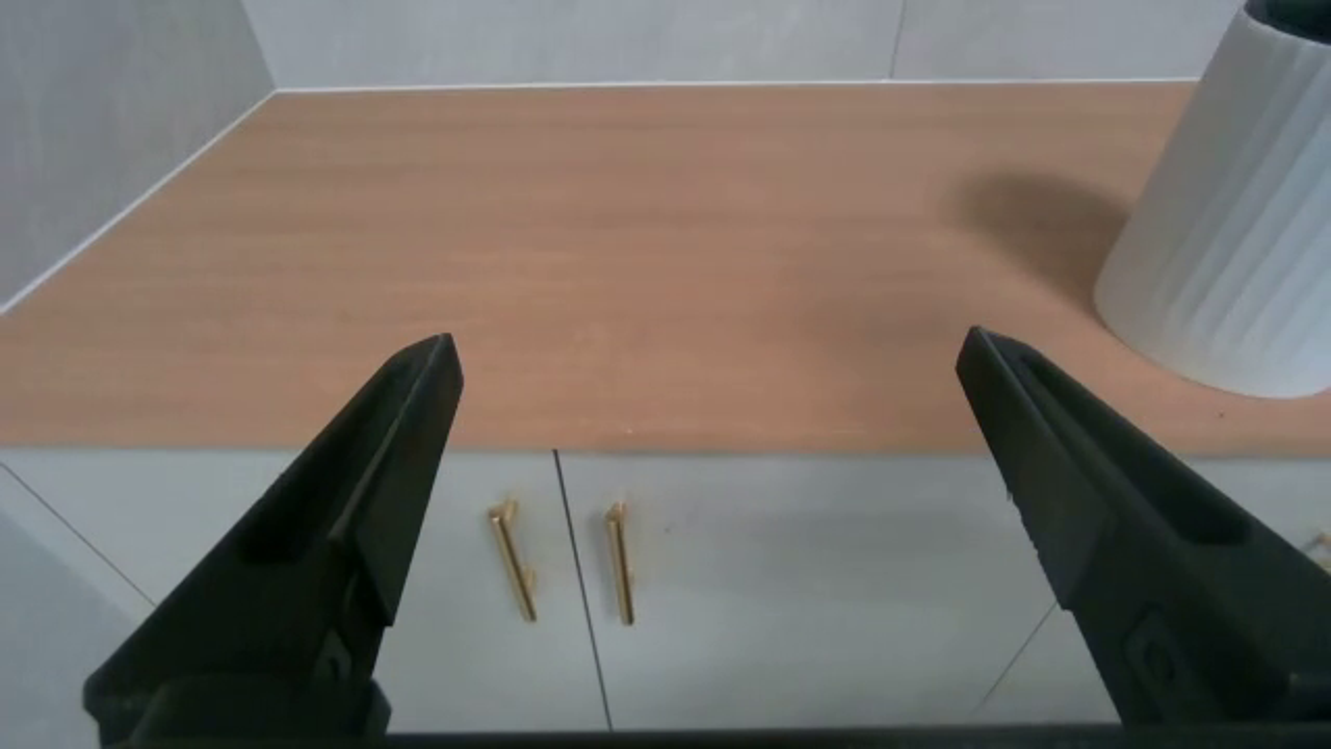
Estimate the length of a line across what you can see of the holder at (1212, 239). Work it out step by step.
True size: about 19.0 cm
Edges: (1212, 59), (1212, 385)
Apparent size = 385 - 59 = 326 px
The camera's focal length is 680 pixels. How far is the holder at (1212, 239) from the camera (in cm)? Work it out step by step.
Distance from the camera = focal length * true size / apparent size = 680 * 19.0 / 326 = 39.6 cm
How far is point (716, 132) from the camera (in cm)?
74.4
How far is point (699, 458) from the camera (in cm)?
41.7
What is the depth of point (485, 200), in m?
0.632
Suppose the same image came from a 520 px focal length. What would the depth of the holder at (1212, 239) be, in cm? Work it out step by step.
Distance from the camera = focal length * true size / apparent size = 520 * 19.0 / 326 = 30.3 cm
